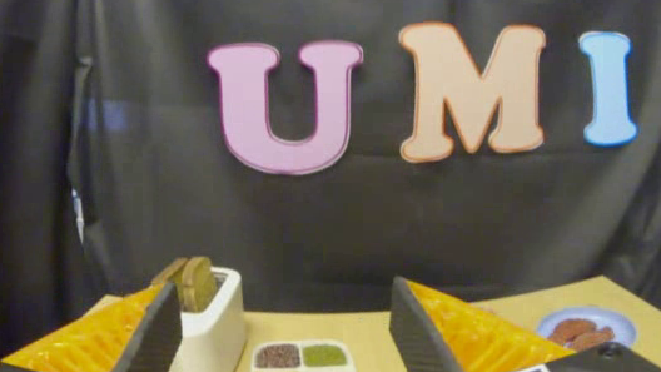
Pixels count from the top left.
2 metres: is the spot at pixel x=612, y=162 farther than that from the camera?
No.
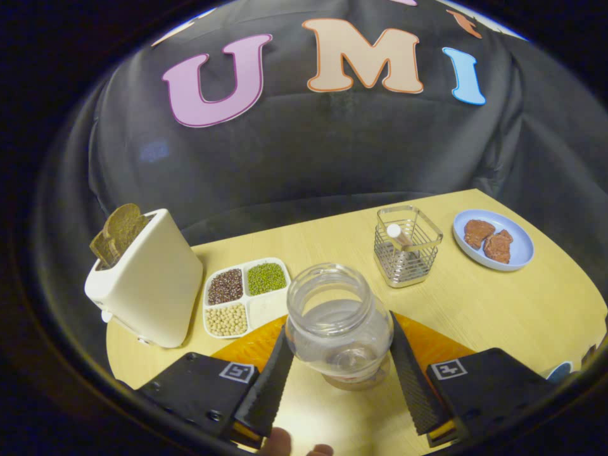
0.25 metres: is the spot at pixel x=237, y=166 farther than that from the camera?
Yes.
